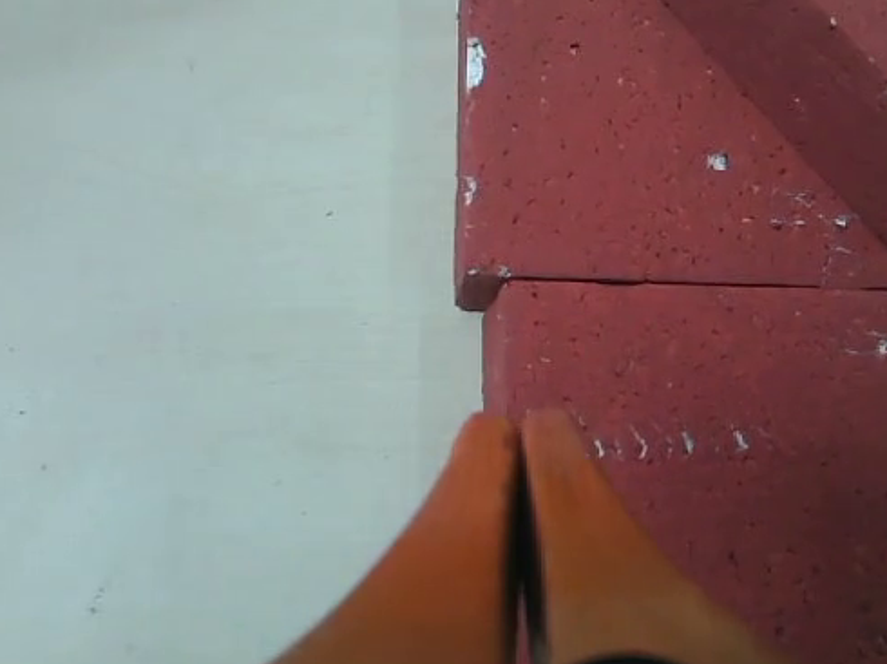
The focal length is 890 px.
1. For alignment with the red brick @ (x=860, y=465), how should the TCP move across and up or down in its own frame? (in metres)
0.099 m right, 0.077 m down
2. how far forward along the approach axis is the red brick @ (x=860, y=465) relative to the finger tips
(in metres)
Roughly 0.117 m
